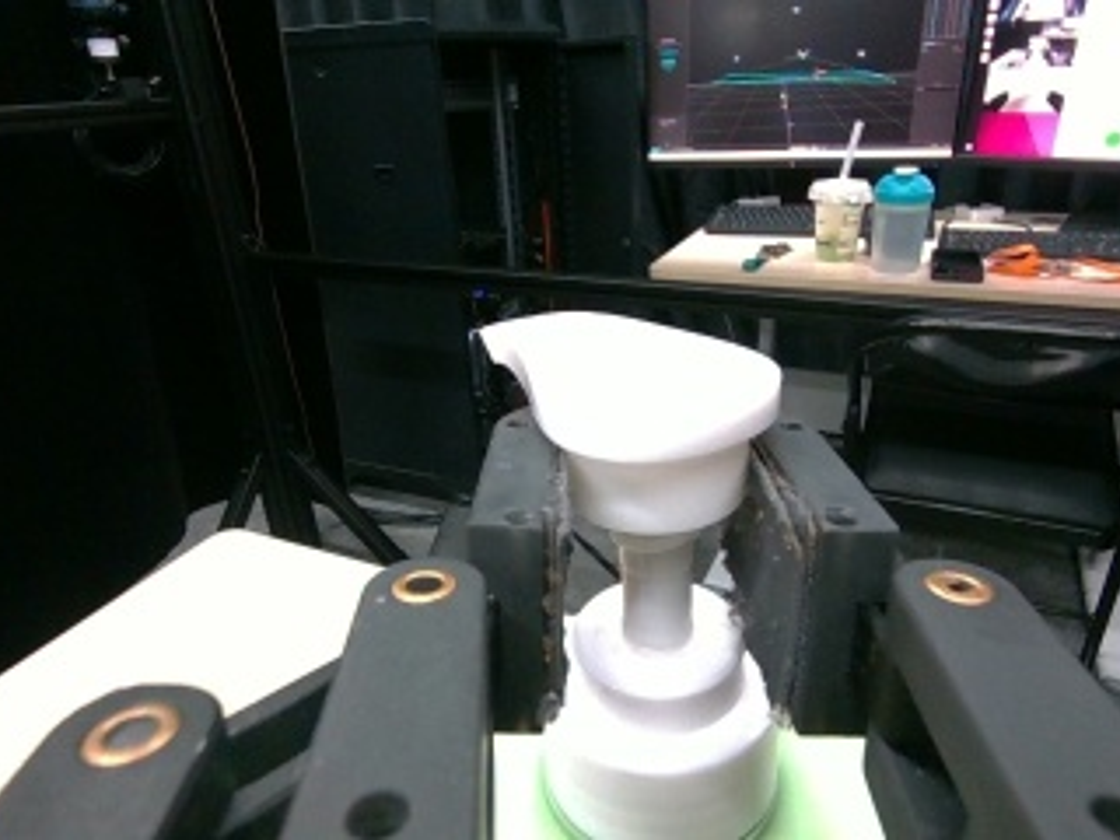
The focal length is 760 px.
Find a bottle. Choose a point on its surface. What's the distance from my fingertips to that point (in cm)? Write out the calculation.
Where the fingertips would meet: pixel (643, 464), depth ≈ 11.2 cm
Bottle: pixel (908, 190), depth ≈ 114.3 cm
Forward = object depth - fingertip depth = 114.3 - 11.2 = 103.1 cm
Right of the fingertips ≈ 48.1 cm
Down from the fingertips ≈ -35.1 cm
Straight-line distance = sqrt(forward^2 + right^2 + down^2) = sqrt(103.1^2 + 48.1^2 + (-35.1)^2) = 119.1 cm
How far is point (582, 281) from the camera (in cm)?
121.8
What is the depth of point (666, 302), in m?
1.175
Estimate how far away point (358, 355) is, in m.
1.850
